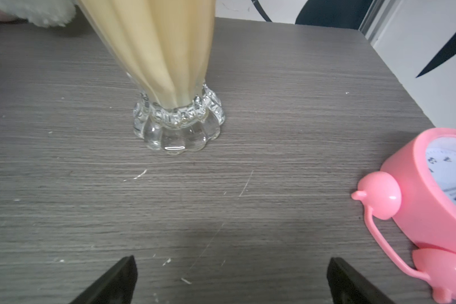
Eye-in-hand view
Which side edge of the image, right or left, would the plush toy located at <44, 5> reach first if pushed sideways along the shortest route out?
A: left
B: right
A
In a mirrored copy of the camera image, which side of the plush toy located at <44, 5> would the pink alarm clock located at <447, 185> appear on: right or left?
A: left
B: right
A
